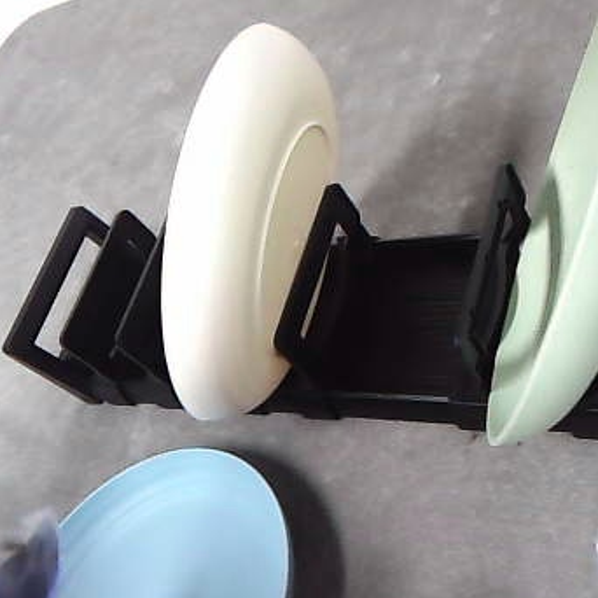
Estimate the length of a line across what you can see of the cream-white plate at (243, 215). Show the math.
Real size ≈ 18.1 cm
Opposite edges: (196, 416), (288, 33)
Size in the image = √((288 - 196)² + (416 - 33)²) = 394 px
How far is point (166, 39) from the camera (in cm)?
76.8
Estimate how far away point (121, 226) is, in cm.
54.0
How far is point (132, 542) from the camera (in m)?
0.48
